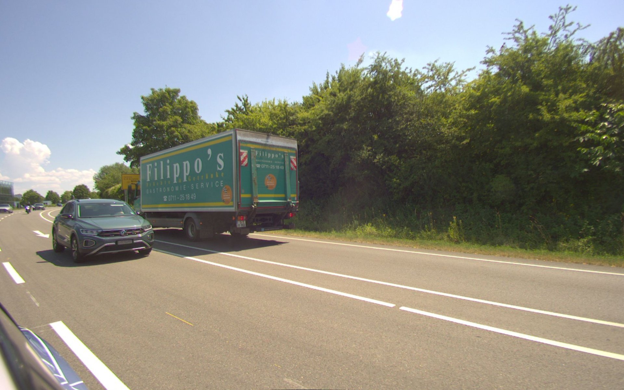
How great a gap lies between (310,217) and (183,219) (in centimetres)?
616

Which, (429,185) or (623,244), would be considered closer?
(623,244)

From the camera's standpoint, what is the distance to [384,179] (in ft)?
51.2

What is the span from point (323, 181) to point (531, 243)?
6633mm

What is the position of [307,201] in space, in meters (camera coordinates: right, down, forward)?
(0.01, 0.23, 10.01)

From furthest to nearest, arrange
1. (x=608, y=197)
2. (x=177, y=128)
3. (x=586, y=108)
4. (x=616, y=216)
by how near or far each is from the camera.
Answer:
(x=177, y=128) → (x=586, y=108) → (x=608, y=197) → (x=616, y=216)

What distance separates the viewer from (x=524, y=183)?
1136cm

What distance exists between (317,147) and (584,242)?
7.91 metres

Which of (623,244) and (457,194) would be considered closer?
(623,244)

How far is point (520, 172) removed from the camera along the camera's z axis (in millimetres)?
11263

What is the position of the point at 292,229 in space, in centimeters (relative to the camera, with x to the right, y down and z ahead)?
(-48, 110, 1022)

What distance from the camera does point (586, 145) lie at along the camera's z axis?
35.7 feet

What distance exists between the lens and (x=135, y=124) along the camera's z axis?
31883 millimetres

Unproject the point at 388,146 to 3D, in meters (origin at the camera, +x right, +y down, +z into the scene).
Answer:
(3.93, -2.24, 15.70)

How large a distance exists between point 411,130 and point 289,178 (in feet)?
29.4

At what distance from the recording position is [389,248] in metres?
9.66

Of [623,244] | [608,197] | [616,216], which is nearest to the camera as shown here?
[623,244]

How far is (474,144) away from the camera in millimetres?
13322

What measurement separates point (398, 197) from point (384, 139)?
352cm

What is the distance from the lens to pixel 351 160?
1769 cm

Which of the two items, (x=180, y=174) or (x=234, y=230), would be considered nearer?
(x=234, y=230)

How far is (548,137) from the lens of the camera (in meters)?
10.9

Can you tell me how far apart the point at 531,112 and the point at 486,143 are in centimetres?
172
